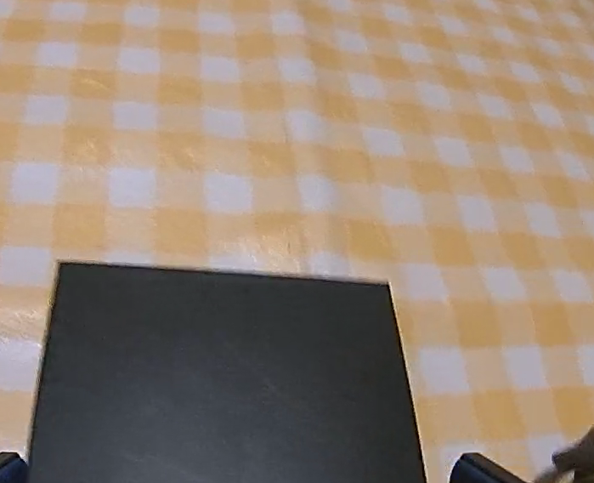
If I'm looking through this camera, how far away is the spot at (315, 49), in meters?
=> 0.336 m
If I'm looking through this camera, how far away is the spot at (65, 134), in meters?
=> 0.256 m
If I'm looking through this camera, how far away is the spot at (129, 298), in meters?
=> 0.164 m
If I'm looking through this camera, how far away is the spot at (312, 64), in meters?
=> 0.325 m
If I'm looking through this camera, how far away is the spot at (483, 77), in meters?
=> 0.366 m
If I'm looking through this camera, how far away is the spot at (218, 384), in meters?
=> 0.152 m
